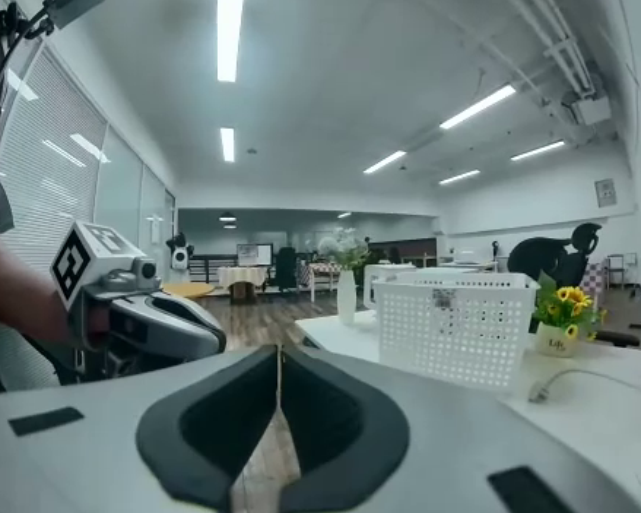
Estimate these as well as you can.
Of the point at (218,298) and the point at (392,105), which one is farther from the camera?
point at (218,298)
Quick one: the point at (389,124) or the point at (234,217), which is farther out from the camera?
point at (234,217)
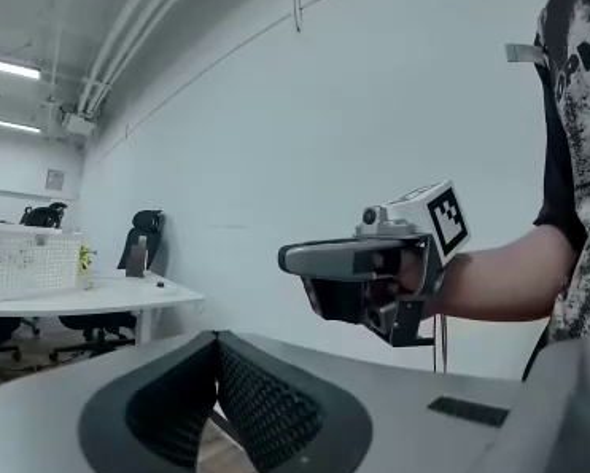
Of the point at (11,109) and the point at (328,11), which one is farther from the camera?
point at (11,109)
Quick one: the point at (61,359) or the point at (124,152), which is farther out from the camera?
point at (124,152)
